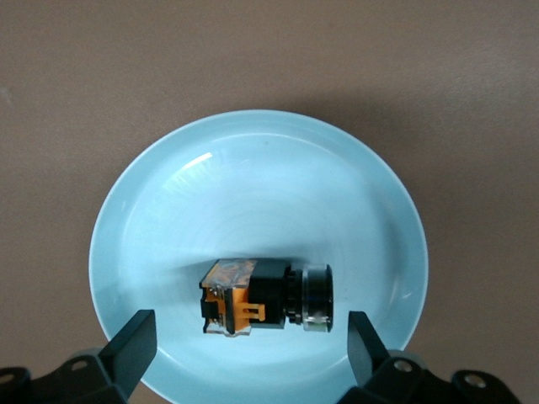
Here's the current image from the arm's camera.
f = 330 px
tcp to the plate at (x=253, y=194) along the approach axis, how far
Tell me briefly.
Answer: Still 2.4 centimetres.
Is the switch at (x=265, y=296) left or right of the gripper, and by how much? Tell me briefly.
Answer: Probably 0.7 centimetres right.
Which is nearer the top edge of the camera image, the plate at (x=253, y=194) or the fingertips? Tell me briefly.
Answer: The plate at (x=253, y=194) is nearer the top of the camera image than the fingertips.
